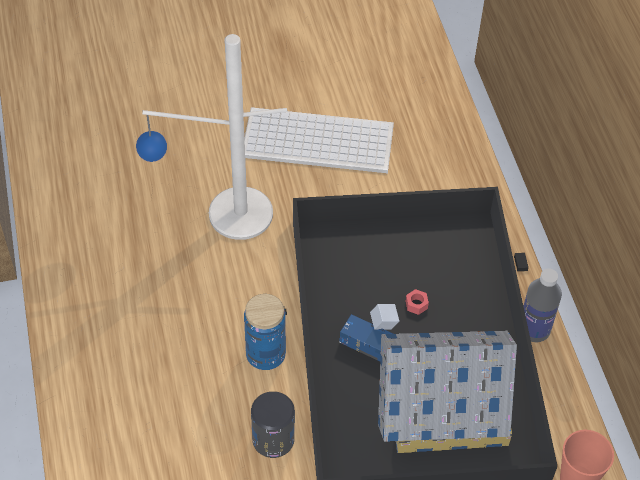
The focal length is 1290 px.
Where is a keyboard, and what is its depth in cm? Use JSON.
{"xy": [319, 140], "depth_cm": 265.1}
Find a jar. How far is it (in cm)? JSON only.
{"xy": [265, 331], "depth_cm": 223.7}
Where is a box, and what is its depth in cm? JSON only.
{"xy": [446, 385], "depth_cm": 213.6}
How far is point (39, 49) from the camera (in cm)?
281.2
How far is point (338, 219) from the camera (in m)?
2.543
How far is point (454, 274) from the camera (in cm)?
247.6
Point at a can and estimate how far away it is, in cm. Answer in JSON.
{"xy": [273, 424], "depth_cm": 215.7}
